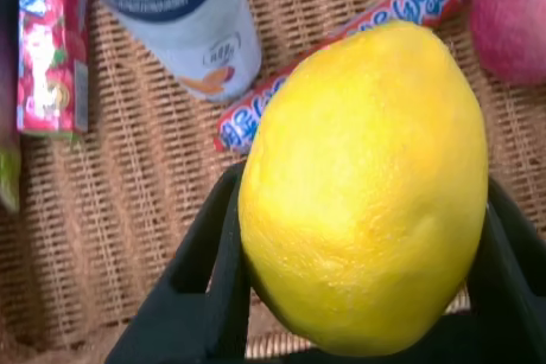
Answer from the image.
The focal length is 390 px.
The estimated width of the yellow lemon is 6.1 cm.
The image puts the yellow lemon at a depth of 7.8 cm.
Measured in 3D, the distance from the yellow lemon at (362, 187) to the pink fruit at (541, 21) is 15.7 cm.
